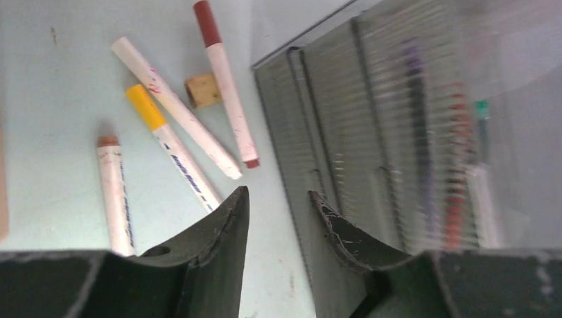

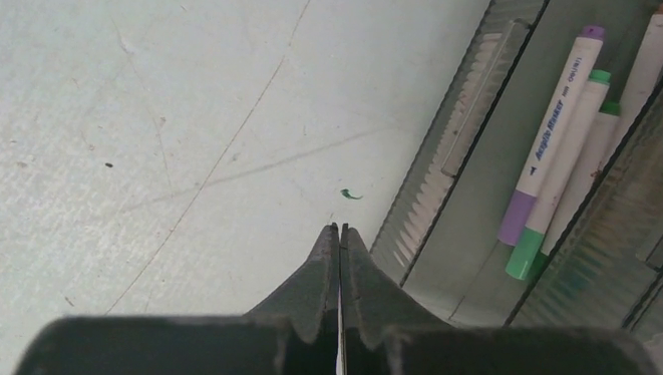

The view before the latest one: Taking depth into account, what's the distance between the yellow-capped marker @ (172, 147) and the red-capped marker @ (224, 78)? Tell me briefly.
~61 mm
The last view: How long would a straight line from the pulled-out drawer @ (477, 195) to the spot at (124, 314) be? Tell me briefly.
~210 mm
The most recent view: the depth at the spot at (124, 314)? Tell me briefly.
Looks like 242 mm.
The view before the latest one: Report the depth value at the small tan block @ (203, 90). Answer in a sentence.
I'd estimate 214 mm.
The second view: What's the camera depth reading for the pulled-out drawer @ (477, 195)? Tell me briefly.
Estimated at 248 mm.
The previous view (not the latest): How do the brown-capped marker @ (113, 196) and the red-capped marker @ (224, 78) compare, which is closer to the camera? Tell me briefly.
Looks like the brown-capped marker.
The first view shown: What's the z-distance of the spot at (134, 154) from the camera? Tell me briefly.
Approximately 197 mm.
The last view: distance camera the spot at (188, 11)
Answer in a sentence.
The spot at (188, 11) sits about 202 mm away.
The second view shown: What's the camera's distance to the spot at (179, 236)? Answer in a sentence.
I'd say 233 mm.
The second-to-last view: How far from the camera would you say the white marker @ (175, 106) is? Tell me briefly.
204 mm from the camera.
